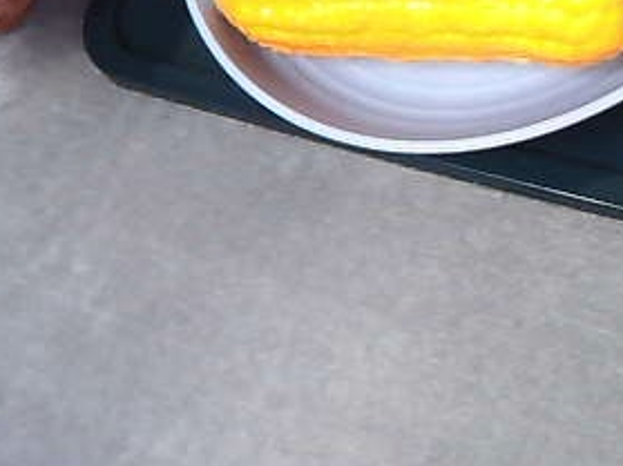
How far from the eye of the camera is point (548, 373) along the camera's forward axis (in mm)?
289

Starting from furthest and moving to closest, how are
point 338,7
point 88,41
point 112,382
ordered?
1. point 88,41
2. point 112,382
3. point 338,7

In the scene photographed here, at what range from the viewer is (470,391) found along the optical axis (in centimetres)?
29.4

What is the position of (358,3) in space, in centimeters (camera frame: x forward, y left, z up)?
(30.2, -1.4, 6.8)

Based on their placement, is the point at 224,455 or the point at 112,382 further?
the point at 112,382

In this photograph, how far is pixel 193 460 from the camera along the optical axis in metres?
0.316

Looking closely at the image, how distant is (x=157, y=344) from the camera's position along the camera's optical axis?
334mm

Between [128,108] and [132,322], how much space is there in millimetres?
82

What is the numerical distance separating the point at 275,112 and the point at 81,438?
0.128 meters

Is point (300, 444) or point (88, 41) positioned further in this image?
point (88, 41)

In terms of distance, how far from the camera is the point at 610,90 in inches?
11.18

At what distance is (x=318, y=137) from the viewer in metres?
0.339

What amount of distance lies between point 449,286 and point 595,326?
0.044 meters

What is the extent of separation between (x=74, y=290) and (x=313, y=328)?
0.092 meters

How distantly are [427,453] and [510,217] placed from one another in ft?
0.249

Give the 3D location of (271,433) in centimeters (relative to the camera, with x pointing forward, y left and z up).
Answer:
(31.0, 1.3, -6.3)

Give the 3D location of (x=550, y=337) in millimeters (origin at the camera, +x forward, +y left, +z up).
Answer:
(292, -69, -30)

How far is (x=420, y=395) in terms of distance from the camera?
29.9 cm

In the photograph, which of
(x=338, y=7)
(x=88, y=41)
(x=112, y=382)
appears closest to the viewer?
(x=338, y=7)

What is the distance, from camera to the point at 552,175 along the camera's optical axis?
30.2cm

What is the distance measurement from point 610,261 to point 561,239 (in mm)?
16

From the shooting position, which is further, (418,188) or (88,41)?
(88,41)

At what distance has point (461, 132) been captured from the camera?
305mm
